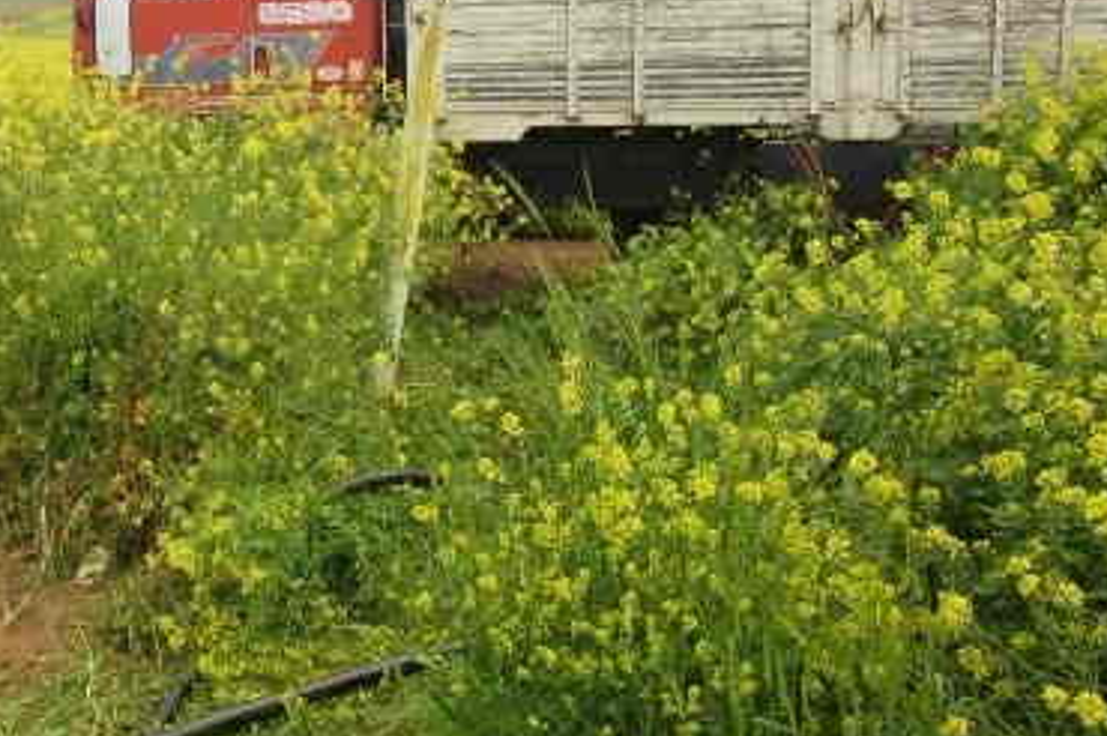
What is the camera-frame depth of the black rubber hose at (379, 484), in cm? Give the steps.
Edge pixels: (339, 486), (434, 476)
Physical span across the view ≈ 25.3 cm
Span in the image = √((434 - 339)² + (486 - 476)²) = 96 px
Focal length ≈ 1400 px
Depth = focal length × physical span / span in the image = 1400 × 25.3 / 96 = 369.0 cm
